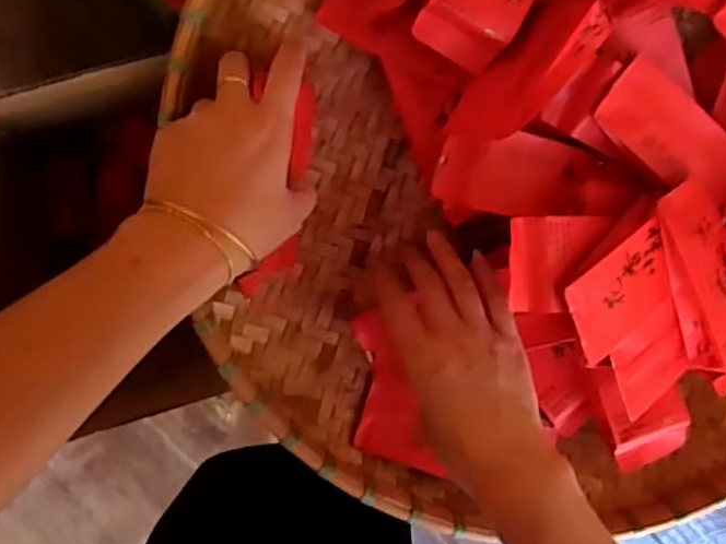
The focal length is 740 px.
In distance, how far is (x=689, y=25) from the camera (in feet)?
1.701

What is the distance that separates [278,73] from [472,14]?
12.0 cm

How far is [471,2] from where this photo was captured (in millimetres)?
425

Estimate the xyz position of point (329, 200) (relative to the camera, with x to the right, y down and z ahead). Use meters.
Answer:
(-0.022, -0.049, 0.505)

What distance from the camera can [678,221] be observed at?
17.80 inches

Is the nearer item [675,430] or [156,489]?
[675,430]

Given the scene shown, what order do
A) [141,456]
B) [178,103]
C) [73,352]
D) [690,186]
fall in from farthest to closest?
[141,456], [690,186], [178,103], [73,352]

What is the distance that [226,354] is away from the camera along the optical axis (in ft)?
1.489

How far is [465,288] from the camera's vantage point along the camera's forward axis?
460 millimetres

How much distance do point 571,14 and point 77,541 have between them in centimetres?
108.9

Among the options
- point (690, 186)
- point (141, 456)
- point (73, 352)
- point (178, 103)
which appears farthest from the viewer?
point (141, 456)

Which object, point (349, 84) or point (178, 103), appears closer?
point (178, 103)

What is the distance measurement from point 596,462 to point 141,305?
361mm

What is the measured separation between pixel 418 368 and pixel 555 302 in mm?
89

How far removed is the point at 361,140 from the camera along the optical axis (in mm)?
505

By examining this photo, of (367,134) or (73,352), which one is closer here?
(73,352)

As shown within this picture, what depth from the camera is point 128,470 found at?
46.16 inches

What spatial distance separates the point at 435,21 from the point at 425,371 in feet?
0.679

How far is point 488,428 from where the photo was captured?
0.405 metres

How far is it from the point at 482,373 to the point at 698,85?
0.916 ft

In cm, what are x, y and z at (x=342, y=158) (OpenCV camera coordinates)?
(-1.4, -7.8, 50.5)

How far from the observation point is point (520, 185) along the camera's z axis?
0.482m

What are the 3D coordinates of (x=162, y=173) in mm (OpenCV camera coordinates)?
(-100, -50, 376)
